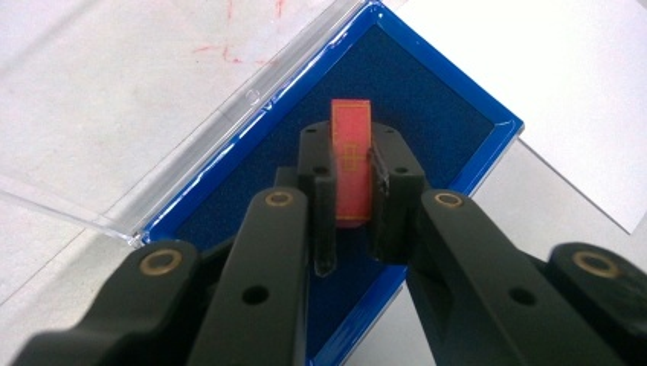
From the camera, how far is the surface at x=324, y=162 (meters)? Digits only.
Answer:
0.092
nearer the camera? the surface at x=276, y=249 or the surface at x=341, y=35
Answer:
surface at x=276, y=249
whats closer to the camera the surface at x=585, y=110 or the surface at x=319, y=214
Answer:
surface at x=319, y=214
